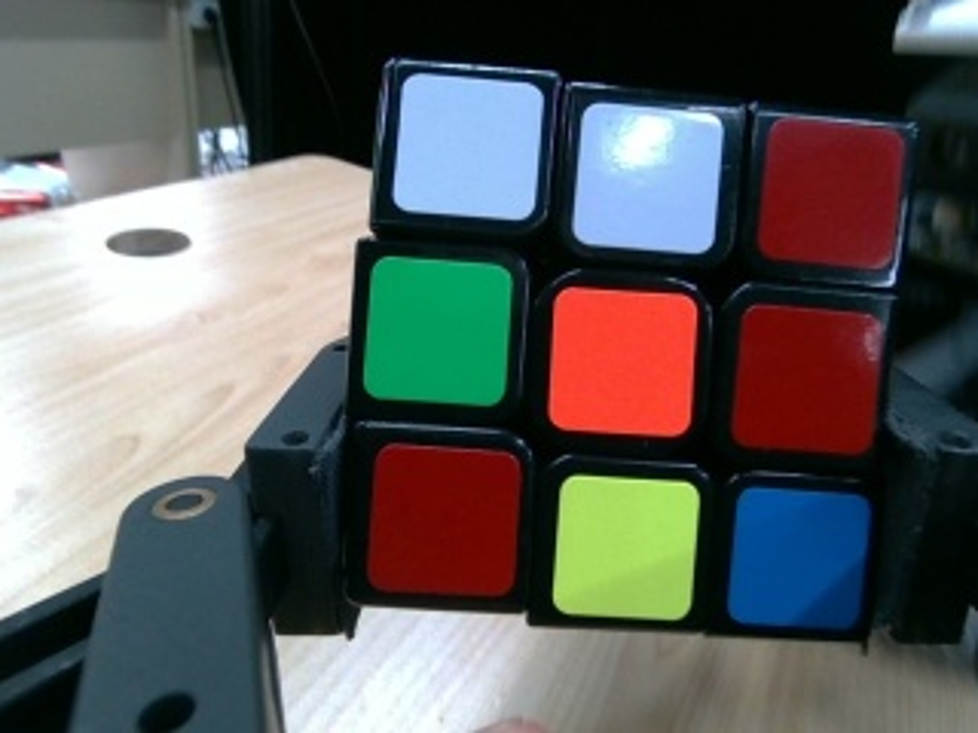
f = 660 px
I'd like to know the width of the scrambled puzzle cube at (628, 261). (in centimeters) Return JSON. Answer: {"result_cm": 6.4}
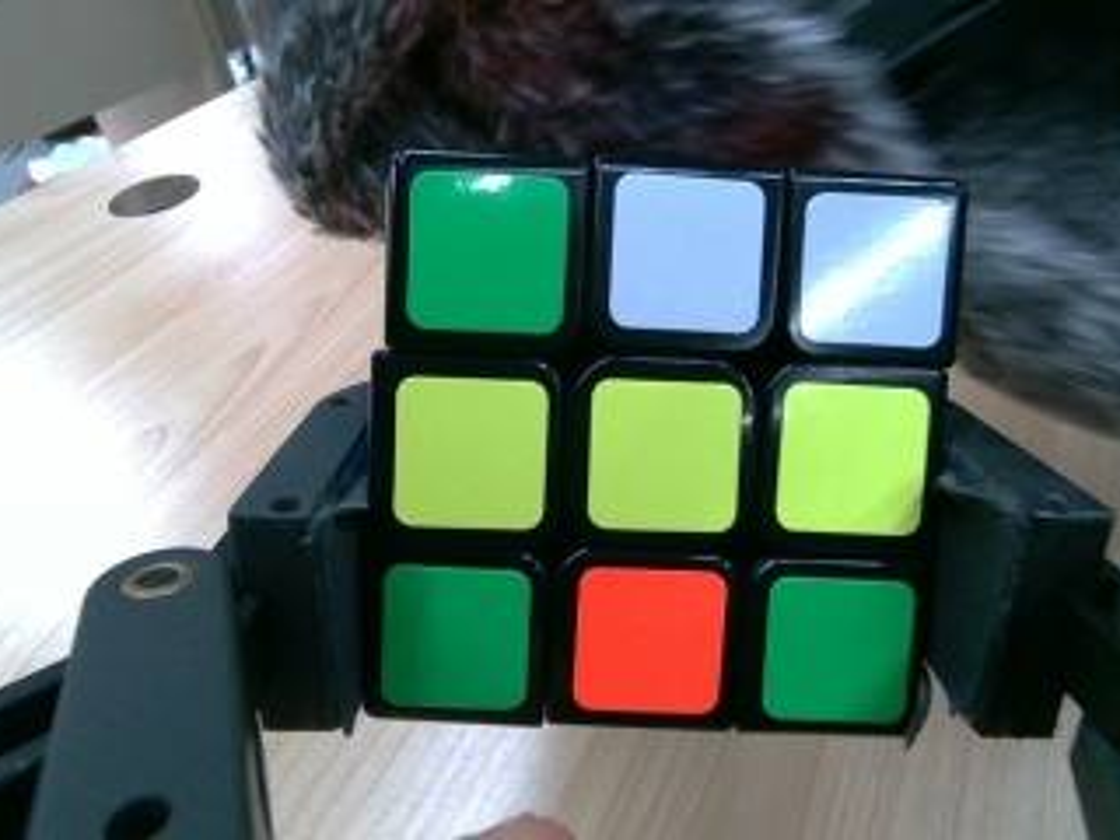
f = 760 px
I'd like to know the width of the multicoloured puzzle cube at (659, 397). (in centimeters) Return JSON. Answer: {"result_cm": 5.8}
